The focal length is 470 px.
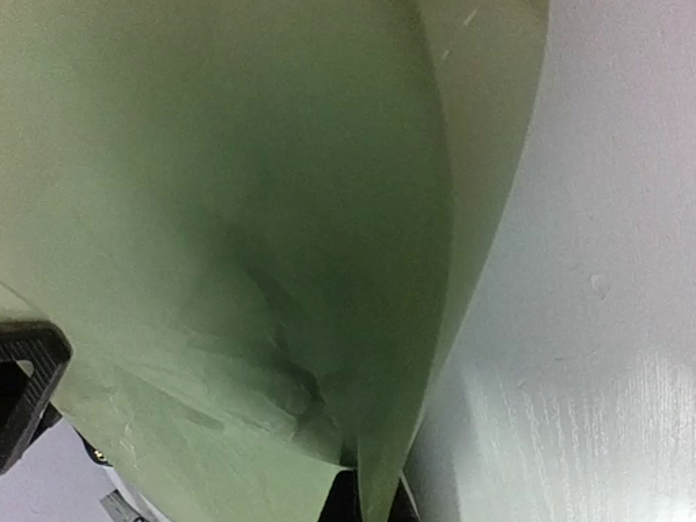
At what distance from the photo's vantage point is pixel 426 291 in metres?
0.093

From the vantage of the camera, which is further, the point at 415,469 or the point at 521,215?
the point at 415,469

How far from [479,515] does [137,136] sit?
14.4 centimetres

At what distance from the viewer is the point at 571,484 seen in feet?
0.328

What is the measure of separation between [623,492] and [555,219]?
0.071 metres

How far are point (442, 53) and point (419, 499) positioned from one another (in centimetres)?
7.9

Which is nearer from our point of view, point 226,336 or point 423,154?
point 423,154

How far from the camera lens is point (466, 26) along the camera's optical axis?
6.9cm

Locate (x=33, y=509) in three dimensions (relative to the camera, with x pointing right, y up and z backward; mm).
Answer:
(-467, -366, -519)

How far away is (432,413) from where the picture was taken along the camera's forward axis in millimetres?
120

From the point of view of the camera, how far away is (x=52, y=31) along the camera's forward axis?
10.5cm

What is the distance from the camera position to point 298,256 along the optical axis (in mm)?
100

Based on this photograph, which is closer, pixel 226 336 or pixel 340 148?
pixel 340 148

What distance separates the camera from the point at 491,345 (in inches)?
3.94

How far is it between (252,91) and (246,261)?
39 millimetres

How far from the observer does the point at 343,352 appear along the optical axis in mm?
106

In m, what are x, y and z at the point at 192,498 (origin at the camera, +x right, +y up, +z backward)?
(-0.070, -0.106, -0.184)

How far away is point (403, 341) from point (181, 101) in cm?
7.3

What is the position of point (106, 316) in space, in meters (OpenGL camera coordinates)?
(-0.081, -0.018, -0.142)

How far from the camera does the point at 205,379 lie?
132 millimetres

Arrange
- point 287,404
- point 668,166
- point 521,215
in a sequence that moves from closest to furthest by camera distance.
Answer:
point 668,166 < point 521,215 < point 287,404

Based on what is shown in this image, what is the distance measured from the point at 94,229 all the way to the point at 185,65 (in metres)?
0.063

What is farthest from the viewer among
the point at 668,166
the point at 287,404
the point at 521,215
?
the point at 287,404
